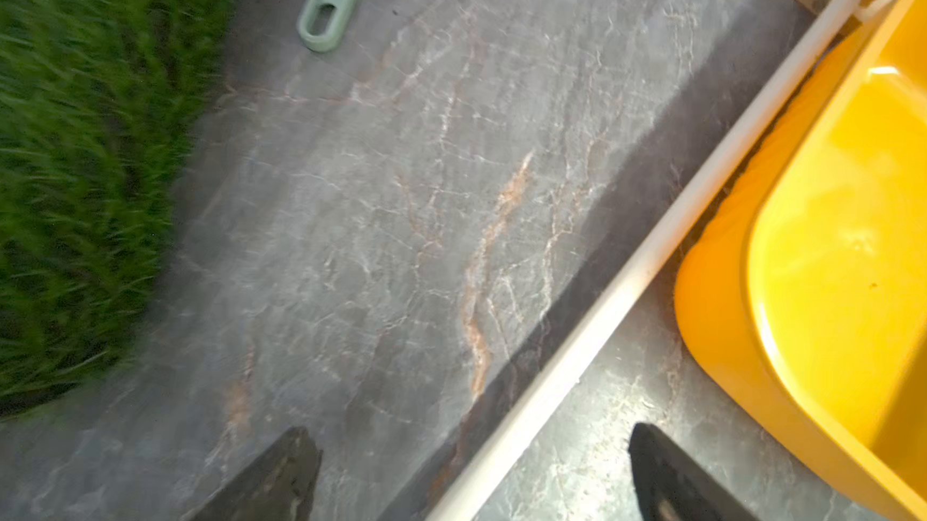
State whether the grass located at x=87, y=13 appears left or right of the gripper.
Left, that's it.

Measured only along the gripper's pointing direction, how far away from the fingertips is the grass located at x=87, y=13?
10.9 cm.

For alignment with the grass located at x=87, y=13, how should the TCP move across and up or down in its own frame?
Move 15.5 cm to the left and 10.0 cm up.

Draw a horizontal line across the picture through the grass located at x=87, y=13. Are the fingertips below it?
Yes.

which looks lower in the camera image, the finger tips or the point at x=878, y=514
In the camera image, the point at x=878, y=514 appears lower than the finger tips.

